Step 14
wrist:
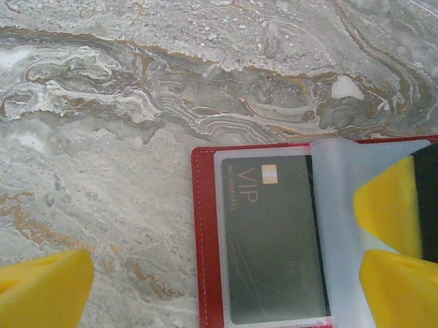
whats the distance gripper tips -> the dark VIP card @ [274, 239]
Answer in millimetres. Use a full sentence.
Measured from the fingertips, the dark VIP card @ [274, 239] is 62 millimetres away.

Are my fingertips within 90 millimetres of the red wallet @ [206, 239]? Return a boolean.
true

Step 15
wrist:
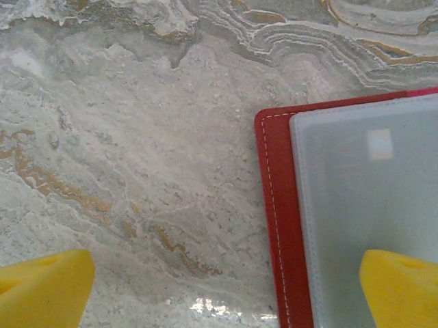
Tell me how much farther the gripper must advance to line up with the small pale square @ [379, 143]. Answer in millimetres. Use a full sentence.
To be level with the small pale square @ [379, 143], the gripper must still advance 30 millimetres.

